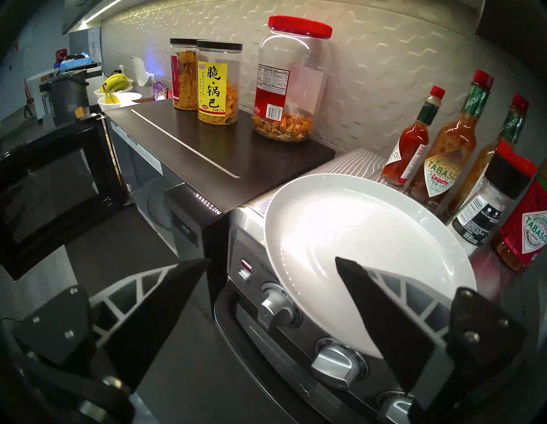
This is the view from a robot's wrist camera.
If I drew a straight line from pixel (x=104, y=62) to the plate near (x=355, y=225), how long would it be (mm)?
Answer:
2196 millimeters.
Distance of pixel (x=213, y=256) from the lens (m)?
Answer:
0.280 meters.
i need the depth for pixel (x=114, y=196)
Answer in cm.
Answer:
58.9 centimeters.
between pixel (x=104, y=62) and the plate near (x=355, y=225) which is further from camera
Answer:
Pixel (x=104, y=62).
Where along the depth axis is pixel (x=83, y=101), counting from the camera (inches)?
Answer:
39.2 inches.
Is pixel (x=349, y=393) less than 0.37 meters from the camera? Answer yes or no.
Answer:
Yes.
